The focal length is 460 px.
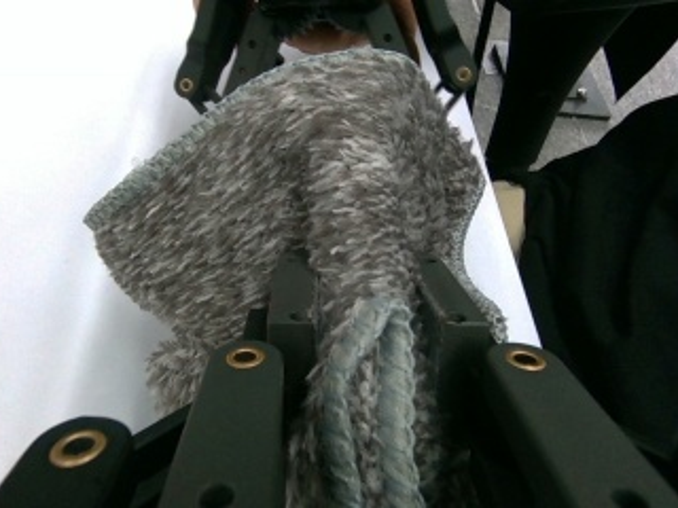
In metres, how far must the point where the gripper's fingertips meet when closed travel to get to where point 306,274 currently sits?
0.03

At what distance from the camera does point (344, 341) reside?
0.08 m

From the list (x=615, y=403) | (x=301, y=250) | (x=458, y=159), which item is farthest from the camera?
(x=615, y=403)

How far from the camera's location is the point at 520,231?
1.260ft

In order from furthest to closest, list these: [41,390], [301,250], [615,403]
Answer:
1. [615,403]
2. [41,390]
3. [301,250]

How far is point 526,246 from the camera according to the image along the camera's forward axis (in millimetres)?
362

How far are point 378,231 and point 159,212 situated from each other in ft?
0.17

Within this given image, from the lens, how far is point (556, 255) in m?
0.34

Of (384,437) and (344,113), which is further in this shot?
(344,113)

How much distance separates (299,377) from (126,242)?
0.06 meters

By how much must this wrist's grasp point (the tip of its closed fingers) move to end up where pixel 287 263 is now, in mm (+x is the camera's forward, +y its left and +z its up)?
(-20, 15, 6)

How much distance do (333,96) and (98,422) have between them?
0.07 meters

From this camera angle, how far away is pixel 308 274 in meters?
0.09

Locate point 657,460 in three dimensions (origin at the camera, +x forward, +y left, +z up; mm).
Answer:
(63, -43, -28)

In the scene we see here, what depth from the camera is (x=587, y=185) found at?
1.236ft

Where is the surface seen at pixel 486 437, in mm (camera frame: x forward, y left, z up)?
(74, -23, -29)

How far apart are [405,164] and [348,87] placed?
21 millimetres

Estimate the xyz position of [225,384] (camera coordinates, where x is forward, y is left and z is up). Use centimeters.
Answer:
(6.5, 1.6, -1.9)

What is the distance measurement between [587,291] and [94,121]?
1.051 feet

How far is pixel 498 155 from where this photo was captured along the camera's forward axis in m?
0.54

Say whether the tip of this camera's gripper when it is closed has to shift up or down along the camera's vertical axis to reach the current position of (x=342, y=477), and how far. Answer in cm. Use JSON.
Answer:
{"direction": "down", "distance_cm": 2.6}

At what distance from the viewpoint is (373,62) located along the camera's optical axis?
10.4 centimetres

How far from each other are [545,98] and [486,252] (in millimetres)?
301

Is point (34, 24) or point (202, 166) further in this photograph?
point (34, 24)

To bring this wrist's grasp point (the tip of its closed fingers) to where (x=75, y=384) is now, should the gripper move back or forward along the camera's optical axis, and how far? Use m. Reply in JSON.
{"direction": "forward", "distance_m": 0.066}

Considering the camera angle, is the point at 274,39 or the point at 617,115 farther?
the point at 617,115

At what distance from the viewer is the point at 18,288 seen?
19.6cm
